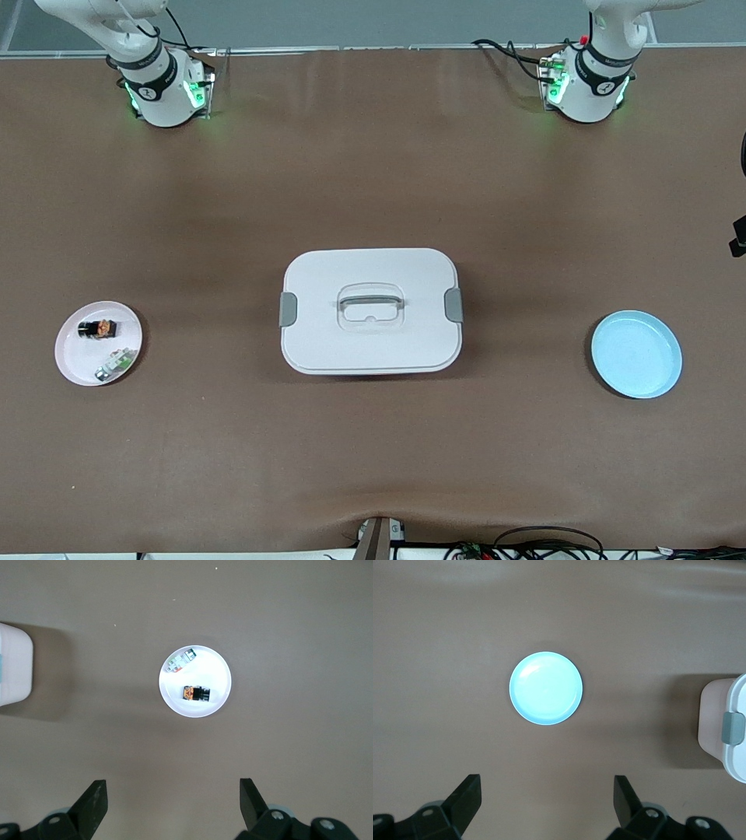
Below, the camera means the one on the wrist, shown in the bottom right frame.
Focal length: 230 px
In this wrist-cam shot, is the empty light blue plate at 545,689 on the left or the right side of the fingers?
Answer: left
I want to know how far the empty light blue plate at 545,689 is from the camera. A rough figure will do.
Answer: 0.58 metres
